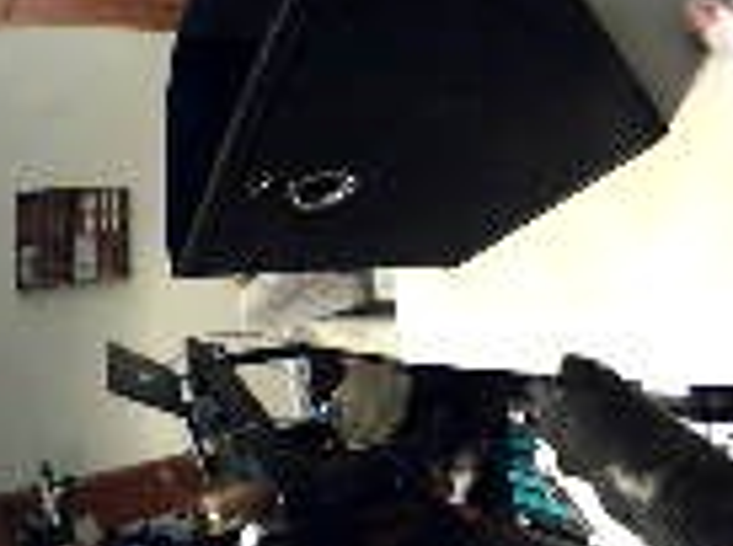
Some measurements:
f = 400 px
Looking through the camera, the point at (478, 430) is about 1.052 m away.
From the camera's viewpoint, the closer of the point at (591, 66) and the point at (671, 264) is the point at (591, 66).
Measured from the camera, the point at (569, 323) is 0.325 m away.
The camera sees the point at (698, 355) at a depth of 0.227 m.
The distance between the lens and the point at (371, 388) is 1.355 m.
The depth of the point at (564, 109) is 0.201 m.
